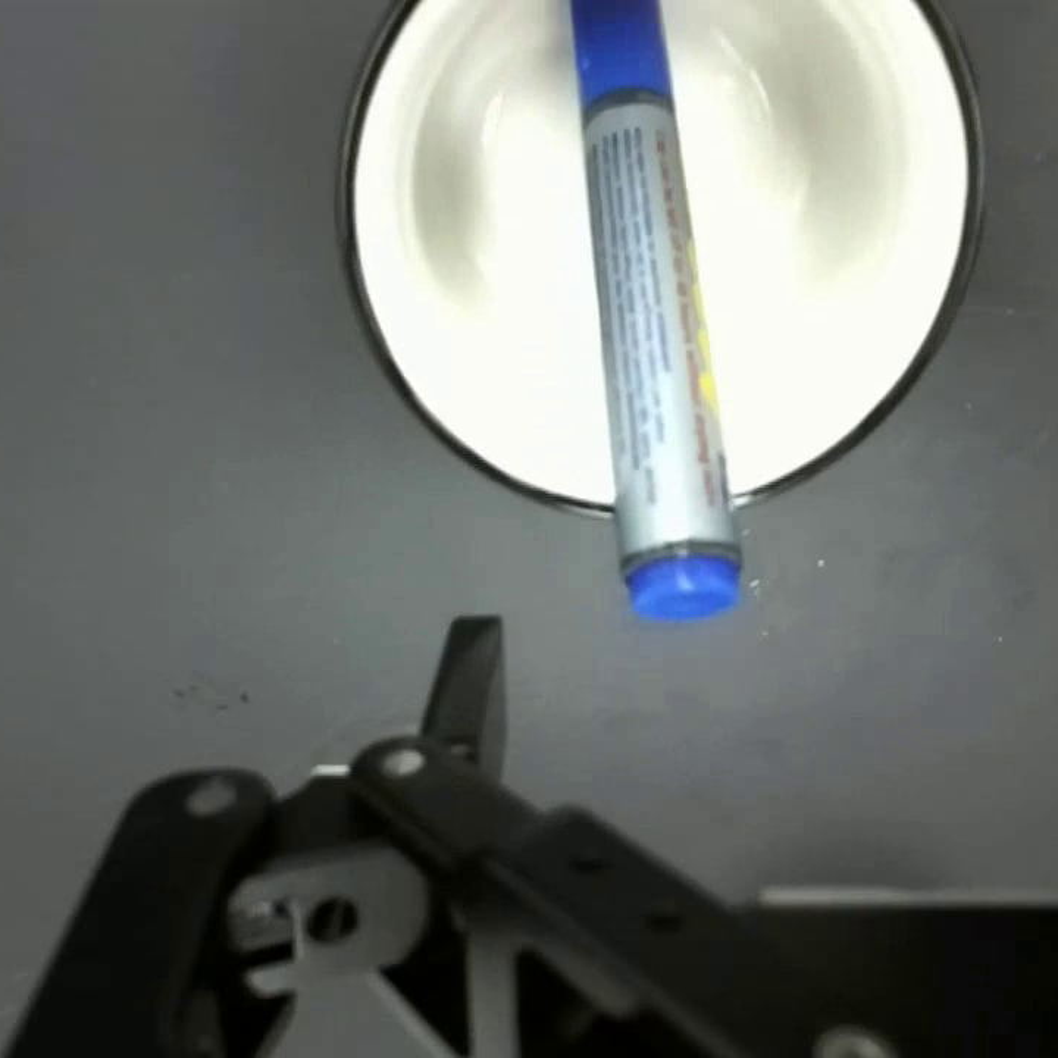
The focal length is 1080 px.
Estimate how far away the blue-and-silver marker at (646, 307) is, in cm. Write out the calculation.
True size ≈ 1.6 cm
Endpoints: (600, 313), (700, 301)
Size in pixels = √((700 − 600)² + (313 − 301)²) = 101 px
Depth = focal length × true size ÷ size in pixels = 1080 × 1.6 ÷ 101 = 17.1 cm
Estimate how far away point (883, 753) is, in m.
0.319
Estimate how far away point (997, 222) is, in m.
0.254
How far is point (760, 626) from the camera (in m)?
0.299
